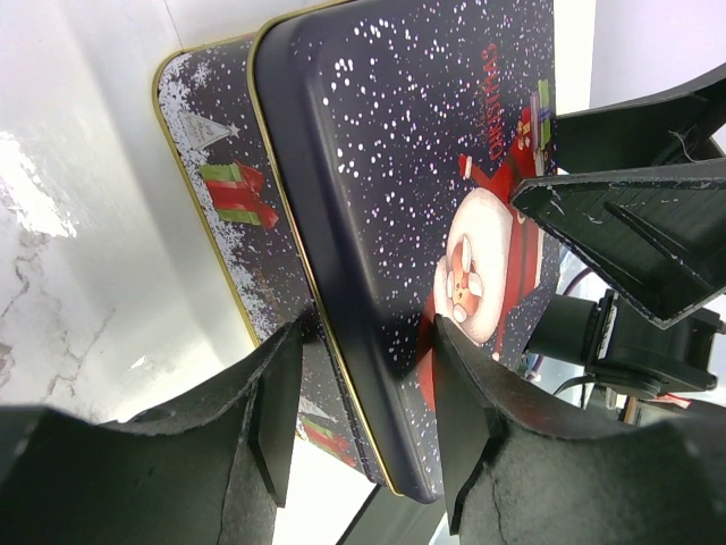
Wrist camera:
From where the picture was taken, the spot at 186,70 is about 11.5 centimetres away.
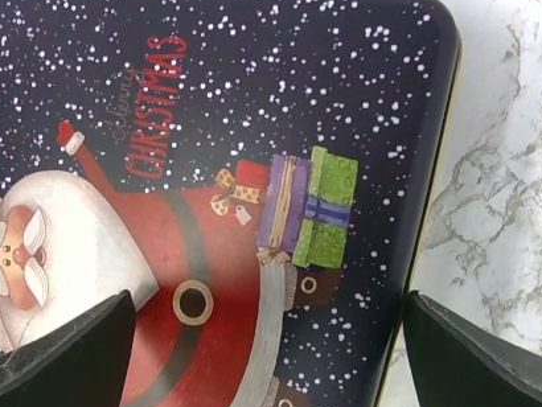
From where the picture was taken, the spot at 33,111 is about 16.1 centimetres away.
